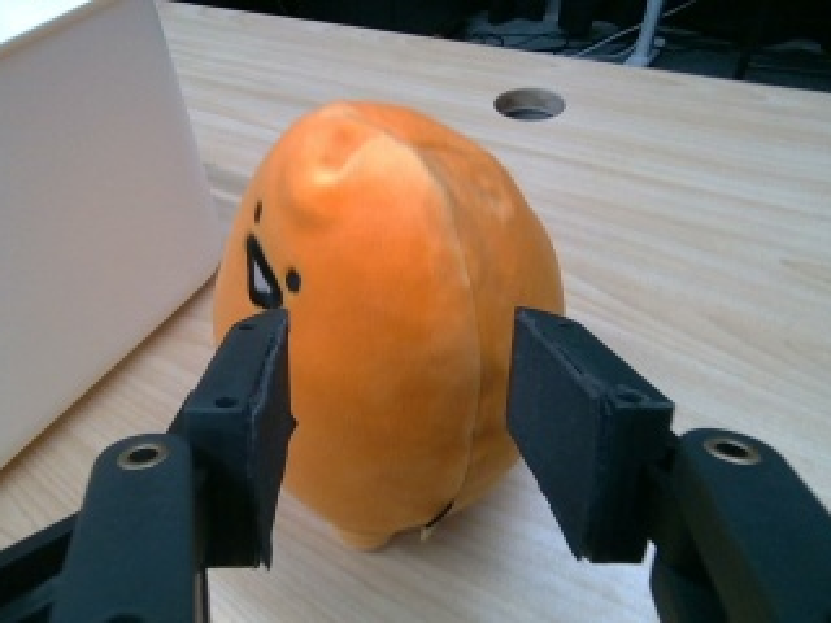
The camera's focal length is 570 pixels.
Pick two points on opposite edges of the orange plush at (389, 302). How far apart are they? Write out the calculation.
Actual size ≈ 11.8 cm
Edge pixels: (303, 120), (481, 495)
Size in pixels = sqrt((481 - 303)^2 + (495 - 120)^2) = 415 px
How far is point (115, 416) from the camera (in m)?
0.26
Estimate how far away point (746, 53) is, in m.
1.63
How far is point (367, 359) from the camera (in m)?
0.14
